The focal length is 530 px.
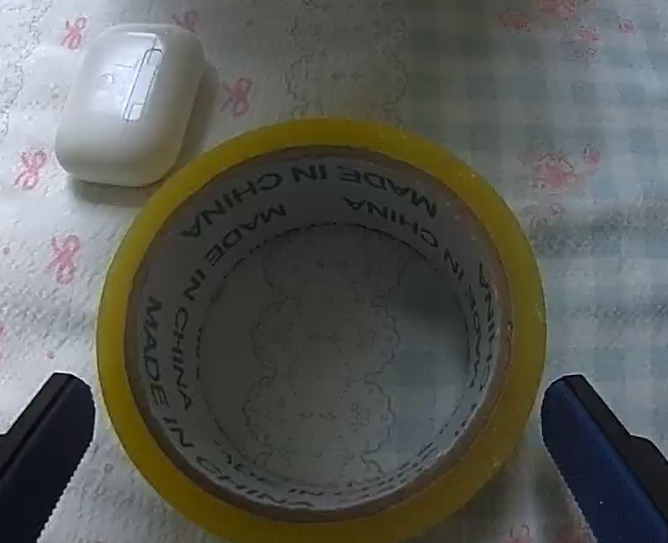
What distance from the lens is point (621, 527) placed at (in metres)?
0.074

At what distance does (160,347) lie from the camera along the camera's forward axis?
0.116 meters

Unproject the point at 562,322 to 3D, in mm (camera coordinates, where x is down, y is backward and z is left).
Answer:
(15, -133, -62)

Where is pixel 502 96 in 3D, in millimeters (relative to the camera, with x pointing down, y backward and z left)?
(-54, -154, -53)

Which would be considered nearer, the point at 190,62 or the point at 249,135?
the point at 249,135

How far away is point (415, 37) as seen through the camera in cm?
16.0

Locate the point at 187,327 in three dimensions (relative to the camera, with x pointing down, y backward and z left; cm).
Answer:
(1.5, -13.1, 3.7)

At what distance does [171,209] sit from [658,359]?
134mm

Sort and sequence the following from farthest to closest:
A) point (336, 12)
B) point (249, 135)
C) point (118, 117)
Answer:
point (336, 12)
point (118, 117)
point (249, 135)

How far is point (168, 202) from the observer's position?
0.111 meters

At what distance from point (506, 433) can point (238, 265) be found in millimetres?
82

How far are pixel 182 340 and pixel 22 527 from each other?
0.064m

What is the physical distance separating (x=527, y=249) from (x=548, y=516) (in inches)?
2.84

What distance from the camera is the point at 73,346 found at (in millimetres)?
142

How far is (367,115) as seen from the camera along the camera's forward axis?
0.155 m

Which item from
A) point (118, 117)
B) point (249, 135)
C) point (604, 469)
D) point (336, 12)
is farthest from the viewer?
point (336, 12)

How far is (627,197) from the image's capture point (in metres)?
0.141

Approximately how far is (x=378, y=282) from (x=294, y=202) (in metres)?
0.031

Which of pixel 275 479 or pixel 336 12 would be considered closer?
pixel 275 479

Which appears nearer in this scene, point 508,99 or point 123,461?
point 123,461

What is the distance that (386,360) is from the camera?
135mm

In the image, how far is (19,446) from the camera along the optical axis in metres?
0.080

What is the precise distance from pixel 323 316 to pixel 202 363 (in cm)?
3.4
